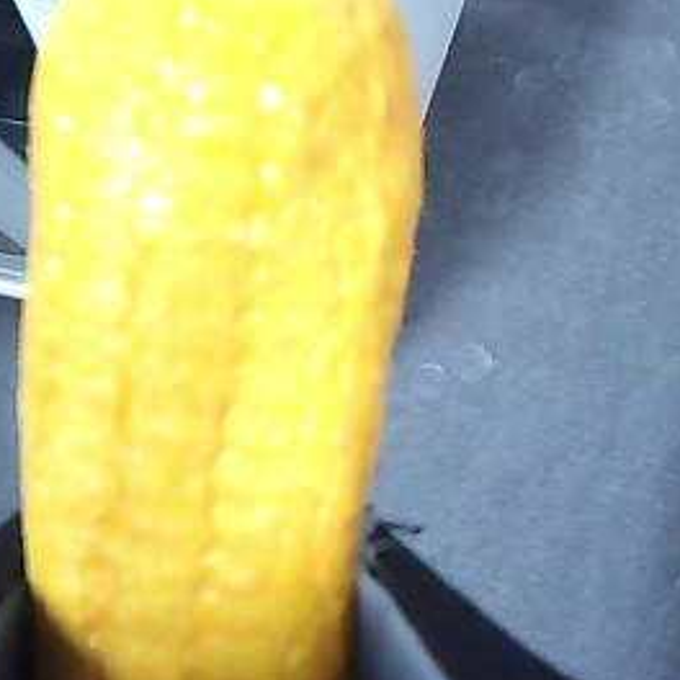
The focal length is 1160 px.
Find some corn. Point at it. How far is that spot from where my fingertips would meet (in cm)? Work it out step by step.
Where the fingertips would meet: pixel (191, 542), depth: about 13.4 cm
Corn: pixel (212, 400), depth: about 9.7 cm
Forward = object depth - fingertip depth = 9.7 - 13.4 = -3.7 cm
Right of the fingertips: about 0.2 cm
Down from the fingertips: about -1.9 cm
Total distance = sqrt(forward^2 + right^2 + down^2) = sqrt((-3.7)^2 + 0.2^2 + (-1.9)^2) = 4.2 cm
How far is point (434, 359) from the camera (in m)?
0.408
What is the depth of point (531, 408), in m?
0.388
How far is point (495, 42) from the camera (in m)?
0.483
